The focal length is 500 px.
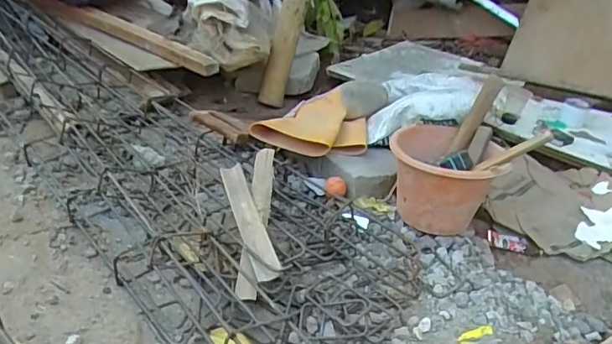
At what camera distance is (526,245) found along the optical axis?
109.2 cm

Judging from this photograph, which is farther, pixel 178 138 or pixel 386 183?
pixel 178 138

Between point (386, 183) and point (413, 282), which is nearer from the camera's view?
point (413, 282)

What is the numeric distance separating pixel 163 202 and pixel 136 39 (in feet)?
2.138

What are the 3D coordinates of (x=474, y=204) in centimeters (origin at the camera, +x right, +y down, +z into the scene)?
(33.3, 6.4, 99.4)

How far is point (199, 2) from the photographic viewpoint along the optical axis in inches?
54.21

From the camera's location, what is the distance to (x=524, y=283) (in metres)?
1.012

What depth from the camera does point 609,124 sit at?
1.462 meters

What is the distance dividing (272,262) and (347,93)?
65.7 cm

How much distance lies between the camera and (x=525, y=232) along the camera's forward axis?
1109 mm

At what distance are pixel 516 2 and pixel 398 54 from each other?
77.8cm

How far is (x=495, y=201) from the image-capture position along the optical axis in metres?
1.168

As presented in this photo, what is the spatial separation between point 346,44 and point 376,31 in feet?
1.467

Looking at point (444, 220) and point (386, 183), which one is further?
point (386, 183)

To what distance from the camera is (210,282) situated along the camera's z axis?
2.982 feet

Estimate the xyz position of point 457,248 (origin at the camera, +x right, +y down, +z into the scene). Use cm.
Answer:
(31.2, 15.8, 103.5)

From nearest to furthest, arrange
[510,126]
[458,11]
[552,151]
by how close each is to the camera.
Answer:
[552,151] → [510,126] → [458,11]

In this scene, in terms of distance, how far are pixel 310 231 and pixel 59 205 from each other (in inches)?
21.49

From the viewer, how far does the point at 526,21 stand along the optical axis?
1.786m

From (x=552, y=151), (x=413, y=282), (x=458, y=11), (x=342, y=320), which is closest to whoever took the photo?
(x=342, y=320)

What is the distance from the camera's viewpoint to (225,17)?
1415mm

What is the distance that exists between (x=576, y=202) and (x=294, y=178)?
0.685 meters

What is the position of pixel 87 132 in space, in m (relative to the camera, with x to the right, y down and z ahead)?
(-0.532, -0.097, 1.223)
